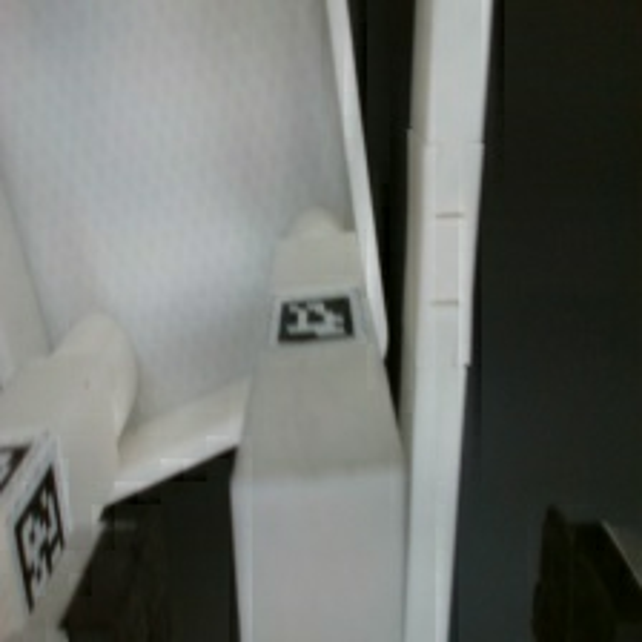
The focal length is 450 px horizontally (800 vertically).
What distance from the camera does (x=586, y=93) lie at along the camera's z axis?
0.642ft

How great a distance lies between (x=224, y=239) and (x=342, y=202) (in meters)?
0.053

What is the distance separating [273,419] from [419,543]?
0.435 feet

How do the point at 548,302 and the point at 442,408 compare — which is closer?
the point at 442,408

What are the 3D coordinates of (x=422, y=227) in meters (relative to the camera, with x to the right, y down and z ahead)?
(0.038, -0.020, 0.178)

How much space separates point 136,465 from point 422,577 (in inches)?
5.17

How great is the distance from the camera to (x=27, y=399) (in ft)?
0.526

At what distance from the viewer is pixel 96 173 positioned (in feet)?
0.632

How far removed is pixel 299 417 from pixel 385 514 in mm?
21

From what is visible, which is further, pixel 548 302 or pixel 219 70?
pixel 548 302

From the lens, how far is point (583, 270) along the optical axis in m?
0.211

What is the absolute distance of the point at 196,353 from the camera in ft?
0.688

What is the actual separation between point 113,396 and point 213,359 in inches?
1.69

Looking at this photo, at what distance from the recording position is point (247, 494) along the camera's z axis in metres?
0.079

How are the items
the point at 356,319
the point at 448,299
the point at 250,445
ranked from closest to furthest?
the point at 250,445 < the point at 356,319 < the point at 448,299

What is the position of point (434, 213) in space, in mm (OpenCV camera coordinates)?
(42, -22, 176)

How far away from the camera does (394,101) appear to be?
0.192m

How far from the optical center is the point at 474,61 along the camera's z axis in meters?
0.165

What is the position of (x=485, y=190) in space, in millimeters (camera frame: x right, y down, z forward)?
(71, -31, 202)

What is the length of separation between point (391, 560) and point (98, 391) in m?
0.134

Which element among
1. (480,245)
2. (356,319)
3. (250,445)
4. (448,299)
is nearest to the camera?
(250,445)

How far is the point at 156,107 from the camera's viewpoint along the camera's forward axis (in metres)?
0.188

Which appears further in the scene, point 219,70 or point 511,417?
point 511,417
